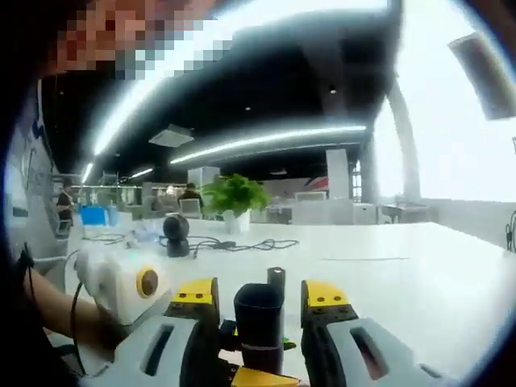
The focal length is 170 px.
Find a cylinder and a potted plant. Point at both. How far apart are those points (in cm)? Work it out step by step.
Cylinder: pixel (259, 302), depth ≈ 8.6 cm
Potted plant: pixel (235, 195), depth ≈ 87.4 cm
Offset across the image ≈ 17.6 cm
Depth offset = 87.4 - 8.6 = 78.8 cm
Straight-line distance = √(offset across the image² + depth offset²) = √(17.6² + 78.8²) = 80.7 cm
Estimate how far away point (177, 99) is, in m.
2.407
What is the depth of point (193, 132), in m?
3.768
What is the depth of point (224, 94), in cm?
255.1
